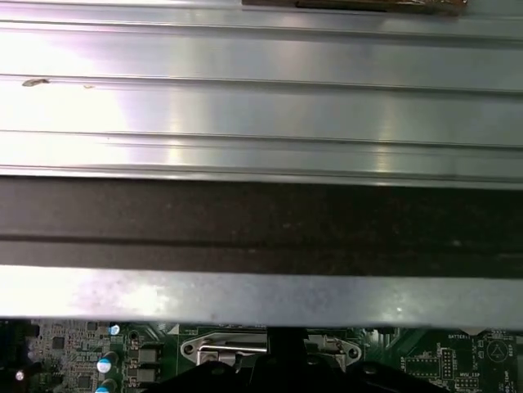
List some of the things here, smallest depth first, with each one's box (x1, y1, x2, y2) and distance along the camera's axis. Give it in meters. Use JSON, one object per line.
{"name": "green circuit board", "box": [27, 320, 518, 393], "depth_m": 0.177}
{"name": "brown object", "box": [22, 79, 50, 87], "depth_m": 0.230}

